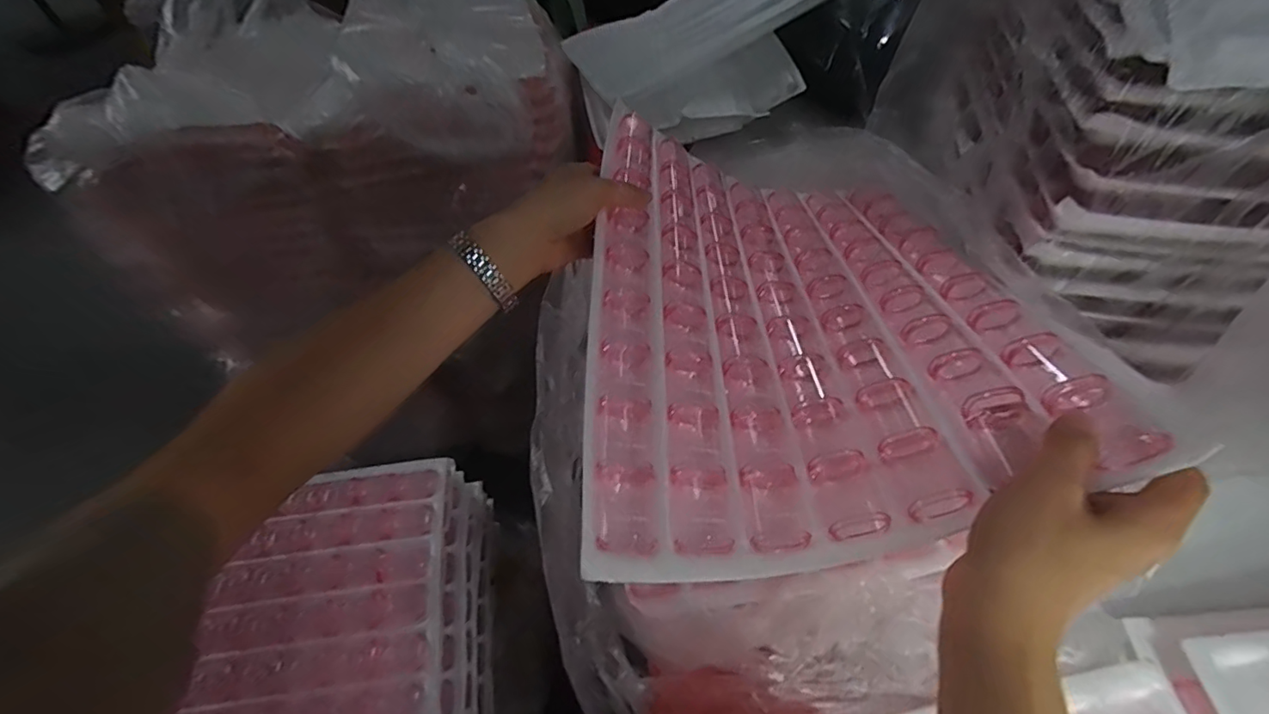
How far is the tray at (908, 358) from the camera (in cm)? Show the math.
Opposite edges: (582, 457), (1188, 457)
Real size ≈ 43.6 cm
Size in the image = 1188 - 582 = 606 px
Focal length ≈ 550 px
Depth = focal length * real size / size in the image = 550 * 43.6 / 606 = 39.6 cm
